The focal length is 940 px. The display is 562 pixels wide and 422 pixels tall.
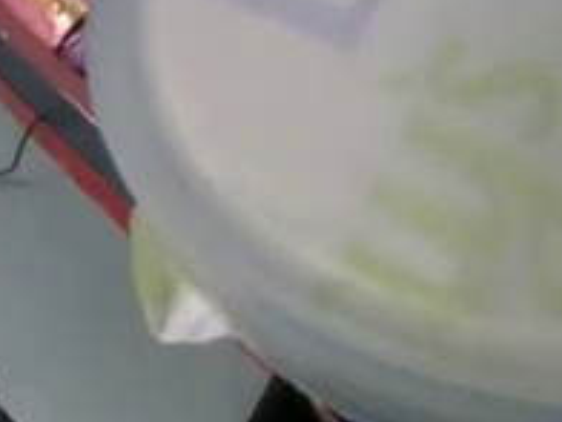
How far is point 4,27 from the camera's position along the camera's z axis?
3.612 ft

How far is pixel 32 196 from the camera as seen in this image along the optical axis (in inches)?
61.36

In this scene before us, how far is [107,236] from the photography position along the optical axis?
148.5 centimetres

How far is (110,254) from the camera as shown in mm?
1472

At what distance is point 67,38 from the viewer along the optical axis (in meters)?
1.021

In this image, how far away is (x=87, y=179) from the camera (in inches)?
58.25

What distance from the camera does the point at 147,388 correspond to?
4.445ft

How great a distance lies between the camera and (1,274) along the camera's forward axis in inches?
59.41
